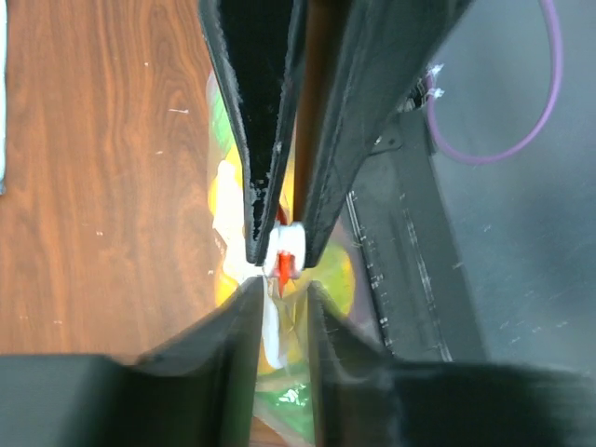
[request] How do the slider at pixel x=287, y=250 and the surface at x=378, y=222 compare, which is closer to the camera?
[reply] The slider at pixel x=287, y=250, by the look of it.
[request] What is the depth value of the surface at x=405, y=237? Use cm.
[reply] Somewhere near 44.3 cm.
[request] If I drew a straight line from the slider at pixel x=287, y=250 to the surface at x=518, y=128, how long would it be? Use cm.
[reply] Best guess: 50.4 cm.
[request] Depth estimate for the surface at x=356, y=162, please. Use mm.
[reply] Depth: 82 mm.
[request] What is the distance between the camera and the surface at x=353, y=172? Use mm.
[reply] The depth is 84 mm.
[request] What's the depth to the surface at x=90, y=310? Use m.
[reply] 0.404 m or so.
